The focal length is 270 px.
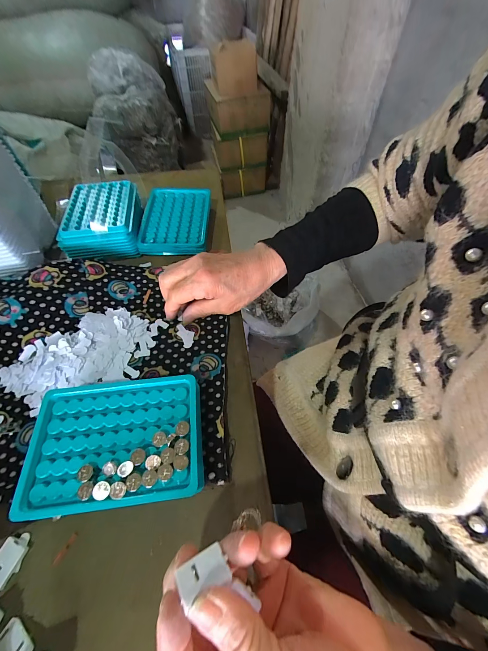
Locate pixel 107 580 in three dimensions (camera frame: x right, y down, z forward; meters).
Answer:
(-0.101, 0.188, 0.200)

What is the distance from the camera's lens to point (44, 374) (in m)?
0.272

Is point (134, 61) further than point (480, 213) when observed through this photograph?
Yes

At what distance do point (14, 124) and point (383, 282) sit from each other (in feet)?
6.683

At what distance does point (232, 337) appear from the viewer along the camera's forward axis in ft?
1.040

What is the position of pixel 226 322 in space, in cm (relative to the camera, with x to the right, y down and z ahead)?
(-2.1, -0.4, 31.9)

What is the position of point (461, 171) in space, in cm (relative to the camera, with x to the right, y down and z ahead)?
(12.9, -9.1, 16.1)

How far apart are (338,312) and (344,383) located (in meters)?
0.987

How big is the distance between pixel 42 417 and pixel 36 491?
56 millimetres

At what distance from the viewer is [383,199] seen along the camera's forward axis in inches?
12.22

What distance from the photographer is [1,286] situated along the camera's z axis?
30.6 cm

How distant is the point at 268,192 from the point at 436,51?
1.135 meters

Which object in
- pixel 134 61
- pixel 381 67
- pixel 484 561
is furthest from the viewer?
pixel 134 61

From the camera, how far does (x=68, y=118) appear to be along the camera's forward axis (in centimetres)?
162.8

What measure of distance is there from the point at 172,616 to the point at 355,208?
0.367 meters

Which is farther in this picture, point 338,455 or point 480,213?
point 338,455

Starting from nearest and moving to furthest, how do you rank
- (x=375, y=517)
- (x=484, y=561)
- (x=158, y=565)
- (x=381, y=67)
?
(x=484, y=561), (x=158, y=565), (x=375, y=517), (x=381, y=67)

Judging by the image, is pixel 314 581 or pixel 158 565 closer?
pixel 314 581

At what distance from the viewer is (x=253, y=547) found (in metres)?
0.144

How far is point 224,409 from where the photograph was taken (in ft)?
0.860

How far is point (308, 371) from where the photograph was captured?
1.257 ft

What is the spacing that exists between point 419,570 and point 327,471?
9.1cm

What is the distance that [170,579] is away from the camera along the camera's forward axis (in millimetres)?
144
